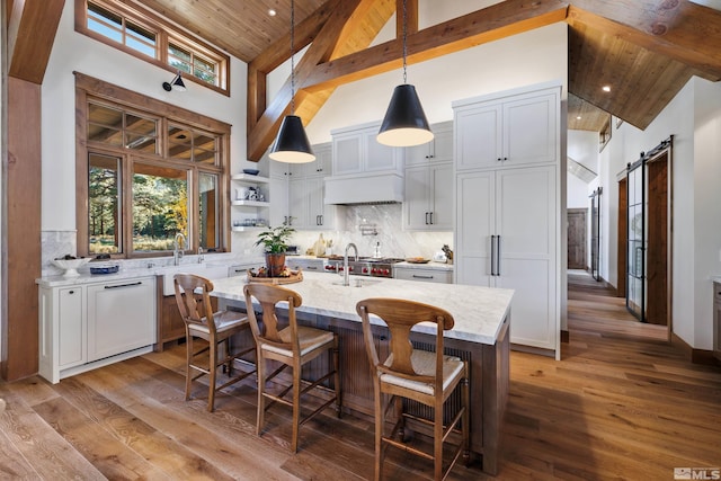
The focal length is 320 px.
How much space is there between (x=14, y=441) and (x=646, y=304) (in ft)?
22.6

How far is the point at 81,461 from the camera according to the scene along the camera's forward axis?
190 cm

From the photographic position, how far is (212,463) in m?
1.86

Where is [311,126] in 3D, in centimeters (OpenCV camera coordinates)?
(-91, -210, 595)

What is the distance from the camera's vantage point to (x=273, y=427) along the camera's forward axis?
219 centimetres

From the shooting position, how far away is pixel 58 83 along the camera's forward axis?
10.6 ft

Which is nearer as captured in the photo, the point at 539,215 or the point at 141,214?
the point at 539,215

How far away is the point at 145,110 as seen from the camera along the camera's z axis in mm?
3990

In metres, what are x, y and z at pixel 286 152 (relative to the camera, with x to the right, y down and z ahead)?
(-0.63, -0.75, 2.76)

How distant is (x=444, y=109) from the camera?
4660 millimetres

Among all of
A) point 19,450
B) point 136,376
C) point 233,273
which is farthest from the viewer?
point 233,273

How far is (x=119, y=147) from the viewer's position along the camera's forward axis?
12.5 ft

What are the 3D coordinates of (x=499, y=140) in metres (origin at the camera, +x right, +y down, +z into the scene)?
(1.52, -1.10, 3.52)

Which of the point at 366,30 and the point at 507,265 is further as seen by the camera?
the point at 366,30

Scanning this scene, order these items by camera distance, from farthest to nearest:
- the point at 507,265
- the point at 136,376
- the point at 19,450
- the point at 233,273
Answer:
1. the point at 233,273
2. the point at 507,265
3. the point at 136,376
4. the point at 19,450

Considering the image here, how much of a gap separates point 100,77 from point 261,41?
2322 mm

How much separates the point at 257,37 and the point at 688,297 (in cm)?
637

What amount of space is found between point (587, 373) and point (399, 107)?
2969 millimetres

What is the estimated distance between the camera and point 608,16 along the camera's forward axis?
9.20ft

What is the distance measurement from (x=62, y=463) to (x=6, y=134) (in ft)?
9.27

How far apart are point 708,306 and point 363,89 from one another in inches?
203

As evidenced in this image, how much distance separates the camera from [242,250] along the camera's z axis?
5258mm

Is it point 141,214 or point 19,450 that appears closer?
point 19,450
